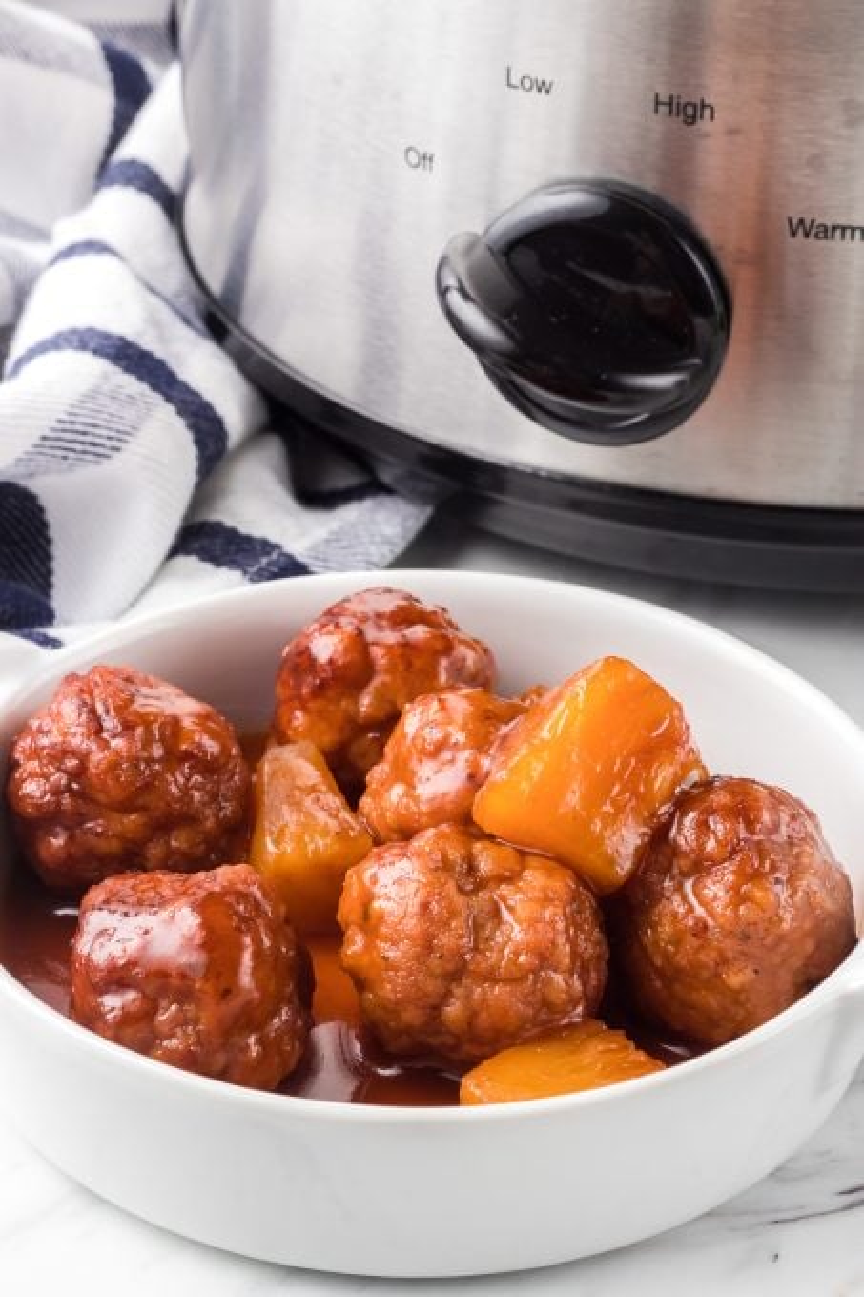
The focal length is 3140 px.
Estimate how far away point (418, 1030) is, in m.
0.37
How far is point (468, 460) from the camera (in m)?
0.48
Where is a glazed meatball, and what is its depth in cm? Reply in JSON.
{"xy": [733, 910], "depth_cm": 37.1}
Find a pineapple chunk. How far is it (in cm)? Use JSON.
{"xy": [590, 771], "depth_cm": 38.0}
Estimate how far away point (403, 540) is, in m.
0.51
